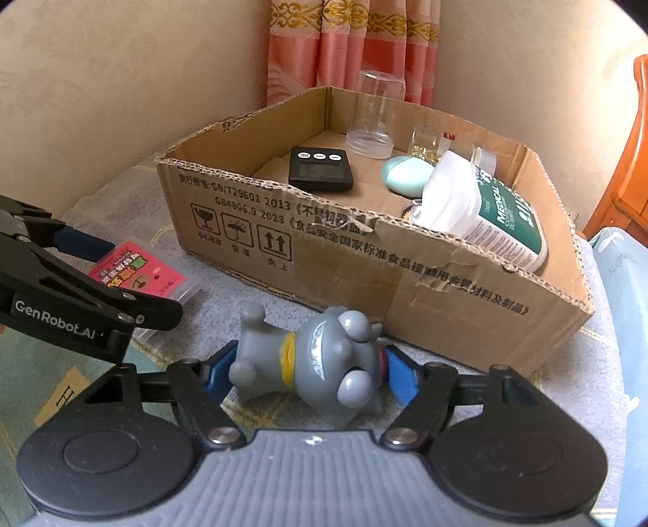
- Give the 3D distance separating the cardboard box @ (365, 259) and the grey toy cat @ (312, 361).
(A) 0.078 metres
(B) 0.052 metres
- (B) 0.052 metres
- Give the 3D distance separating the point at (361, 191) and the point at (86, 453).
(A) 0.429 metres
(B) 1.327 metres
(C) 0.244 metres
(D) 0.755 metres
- (C) 0.244 metres
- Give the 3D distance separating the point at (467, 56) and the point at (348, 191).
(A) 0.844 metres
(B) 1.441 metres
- (A) 0.844 metres
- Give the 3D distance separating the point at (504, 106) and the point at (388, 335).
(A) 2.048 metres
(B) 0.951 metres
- (B) 0.951 metres
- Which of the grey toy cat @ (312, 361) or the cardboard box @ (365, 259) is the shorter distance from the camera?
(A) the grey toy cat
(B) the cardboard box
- (A) the grey toy cat
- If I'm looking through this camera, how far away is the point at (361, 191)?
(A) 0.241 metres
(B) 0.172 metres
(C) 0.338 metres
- (A) 0.241 metres
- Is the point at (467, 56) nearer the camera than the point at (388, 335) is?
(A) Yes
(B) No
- (B) No
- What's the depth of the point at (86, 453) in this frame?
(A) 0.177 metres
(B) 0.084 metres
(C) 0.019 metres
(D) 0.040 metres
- (D) 0.040 metres
